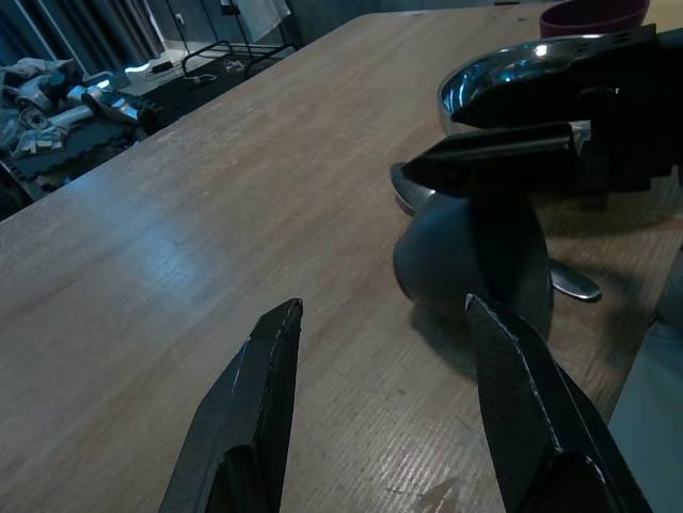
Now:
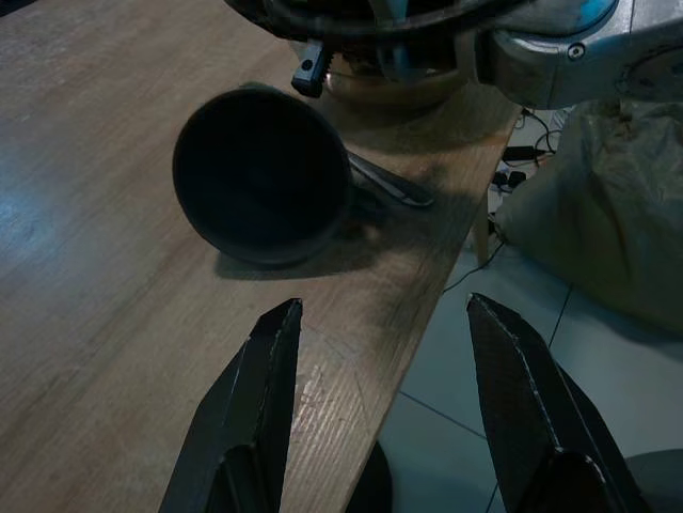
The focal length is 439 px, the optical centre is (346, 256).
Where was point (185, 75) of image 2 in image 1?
[337, 154]
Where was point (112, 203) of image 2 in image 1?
[272, 274]
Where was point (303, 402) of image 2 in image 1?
[458, 511]
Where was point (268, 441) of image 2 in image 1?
on the gripper
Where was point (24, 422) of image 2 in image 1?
hidden
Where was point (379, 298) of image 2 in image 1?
hidden
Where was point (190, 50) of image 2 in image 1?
[341, 132]
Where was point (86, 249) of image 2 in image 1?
[249, 317]
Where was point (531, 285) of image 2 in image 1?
out of view
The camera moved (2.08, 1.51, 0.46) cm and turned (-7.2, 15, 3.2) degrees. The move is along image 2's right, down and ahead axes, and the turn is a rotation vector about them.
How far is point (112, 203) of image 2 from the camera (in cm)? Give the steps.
In image 1: (272, 274)
Lens distortion: small
Without the rotation = (272, 274) rotated by (7.2, -15, -3.2) degrees = (145, 226)
Parallax in x = 145 - 112 = 33 px
Pixels from centre = 145 - 346 = -201 px
Depth = (focal length * move right - pixels from centre * move ahead) / parallax = (439 * 2.08 - (-201) * 0.46) / 33 = (913.12 - (-92.46)) / 33 = 1005.58 / 33 = 30.5 cm
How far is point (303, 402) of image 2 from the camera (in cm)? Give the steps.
In image 1: (458, 511)
Lens distortion: small
Without the rotation = (458, 511) rotated by (7.2, -15, -3.2) degrees = (349, 432)
Parallax in x = 349 - 303 = 46 px
Pixels from centre = 349 - 346 = 3 px
Depth = (focal length * move right - pixels from centre * move ahead) / parallax = (439 * 2.08 - 3 * 0.46) / 46 = (913.12 - 1.38) / 46 = 911.74 / 46 = 19.8 cm
